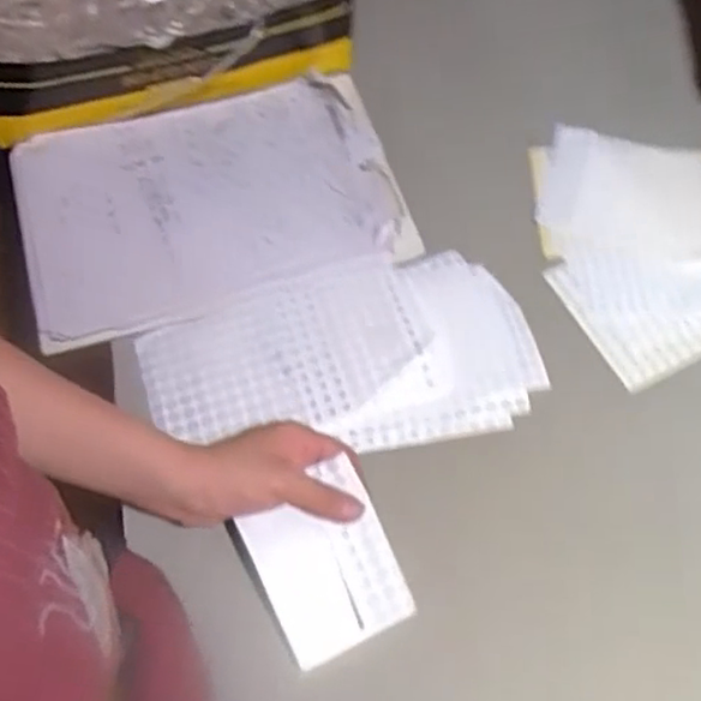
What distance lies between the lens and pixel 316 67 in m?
0.787

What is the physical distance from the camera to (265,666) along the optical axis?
2.052 ft

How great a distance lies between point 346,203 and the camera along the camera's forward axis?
0.709 metres

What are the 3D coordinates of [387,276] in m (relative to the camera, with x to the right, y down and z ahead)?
(0.032, -0.064, 0.683)

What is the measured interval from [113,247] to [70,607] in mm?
409

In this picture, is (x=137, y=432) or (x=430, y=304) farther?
(x=430, y=304)

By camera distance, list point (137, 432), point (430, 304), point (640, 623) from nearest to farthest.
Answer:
point (137, 432)
point (640, 623)
point (430, 304)

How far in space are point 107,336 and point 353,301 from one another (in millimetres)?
206

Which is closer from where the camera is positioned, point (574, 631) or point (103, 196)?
point (574, 631)

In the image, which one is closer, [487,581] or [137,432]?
[137,432]

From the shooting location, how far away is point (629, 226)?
27.82 inches

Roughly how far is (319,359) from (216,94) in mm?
319

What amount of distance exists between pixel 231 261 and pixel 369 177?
14.9 cm

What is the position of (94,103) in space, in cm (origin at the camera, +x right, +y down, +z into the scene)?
(-24.0, -23.1, 74.5)

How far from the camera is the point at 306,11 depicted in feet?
2.410

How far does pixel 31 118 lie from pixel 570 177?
0.508 metres

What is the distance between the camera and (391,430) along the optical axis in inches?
24.29

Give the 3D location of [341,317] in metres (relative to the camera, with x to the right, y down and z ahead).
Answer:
(-0.007, -0.027, 0.661)

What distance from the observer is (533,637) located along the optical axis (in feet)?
2.025

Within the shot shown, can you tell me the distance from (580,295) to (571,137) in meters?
0.179

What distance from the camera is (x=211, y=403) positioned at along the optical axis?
0.628 metres

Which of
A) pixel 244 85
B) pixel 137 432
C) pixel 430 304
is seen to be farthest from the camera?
pixel 244 85

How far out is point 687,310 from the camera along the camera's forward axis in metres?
0.669
